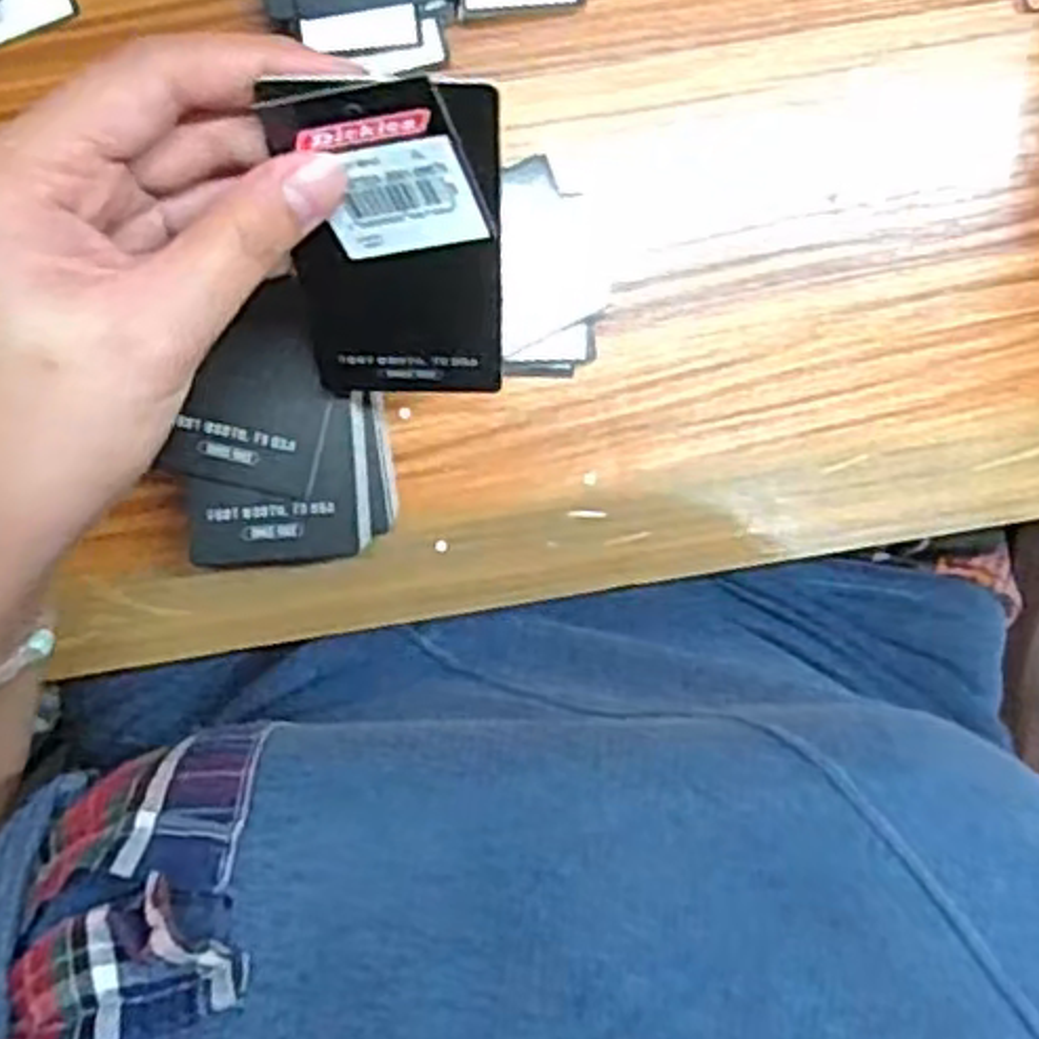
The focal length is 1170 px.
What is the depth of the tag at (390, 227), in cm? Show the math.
Endpoints: (372, 79), (372, 393)
True size ≈ 7.4 cm
Size in the image = 393 - 79 = 314 px
Depth = focal length × true size / size in the image = 1170 × 7.4 / 314 = 27.6 cm
